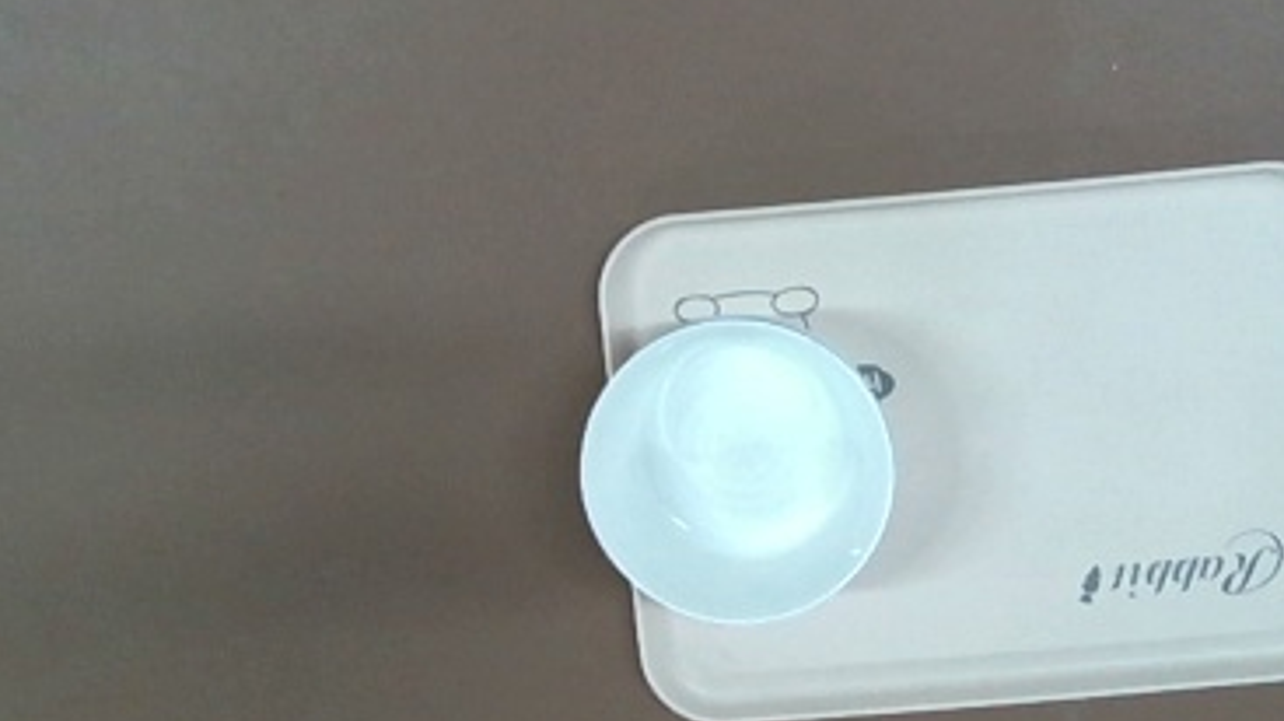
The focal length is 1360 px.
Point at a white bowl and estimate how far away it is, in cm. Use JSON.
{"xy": [736, 442], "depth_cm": 55.2}
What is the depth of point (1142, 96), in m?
0.545
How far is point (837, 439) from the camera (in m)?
0.542
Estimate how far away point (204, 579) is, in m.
0.582
